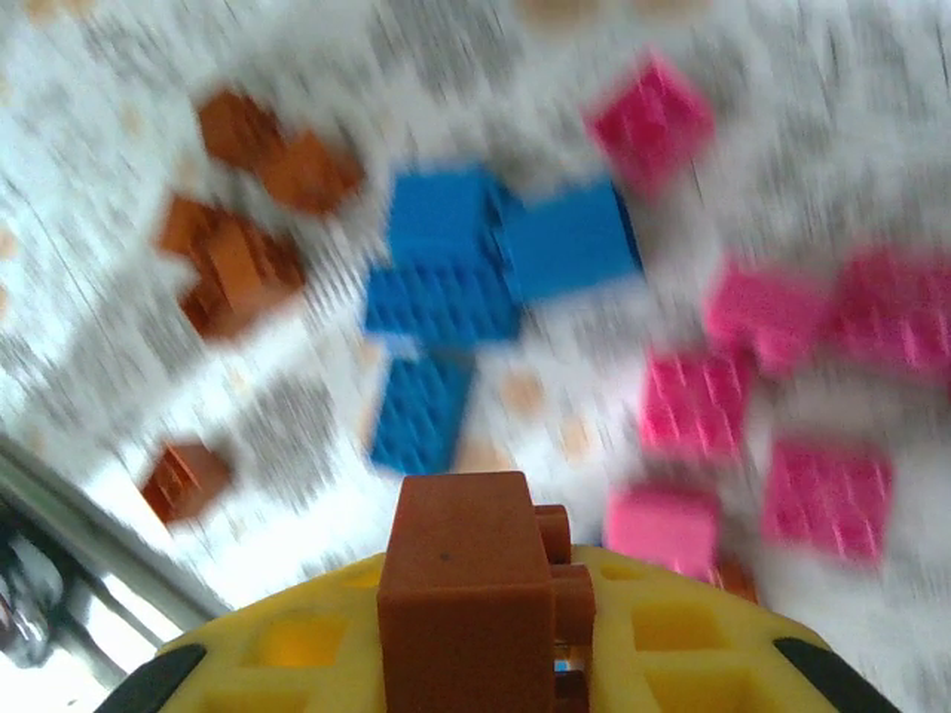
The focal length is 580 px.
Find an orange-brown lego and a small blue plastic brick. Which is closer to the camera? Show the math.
Orange-brown lego: pixel (189, 476), depth ~ 26.8 cm
Small blue plastic brick: pixel (427, 389), depth ~ 21.9 cm
Depths: 21.9 < 26.8
Closer to the camera: small blue plastic brick
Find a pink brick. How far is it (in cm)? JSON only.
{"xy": [826, 504], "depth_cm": 16.5}
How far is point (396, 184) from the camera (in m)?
0.217
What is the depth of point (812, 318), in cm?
15.9
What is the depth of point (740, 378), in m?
0.175
